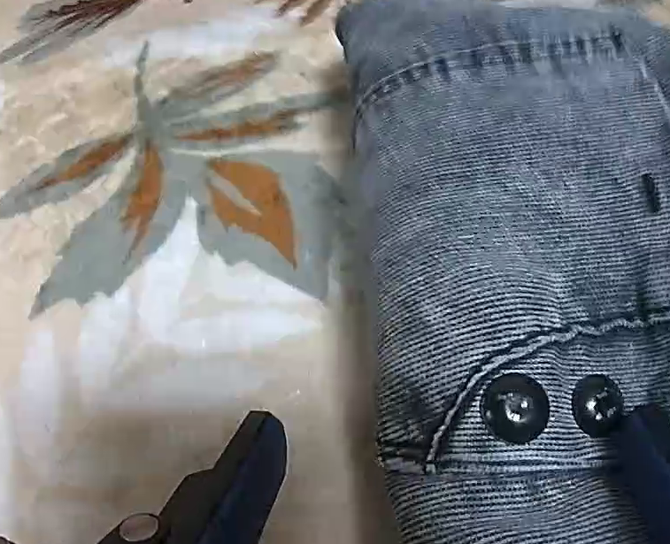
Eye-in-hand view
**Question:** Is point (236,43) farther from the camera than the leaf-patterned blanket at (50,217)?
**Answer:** Yep

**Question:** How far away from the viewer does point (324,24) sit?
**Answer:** About 26.8 cm

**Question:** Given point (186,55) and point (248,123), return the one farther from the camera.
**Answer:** Point (186,55)

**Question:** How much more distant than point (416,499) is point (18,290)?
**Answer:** About 7.7 cm

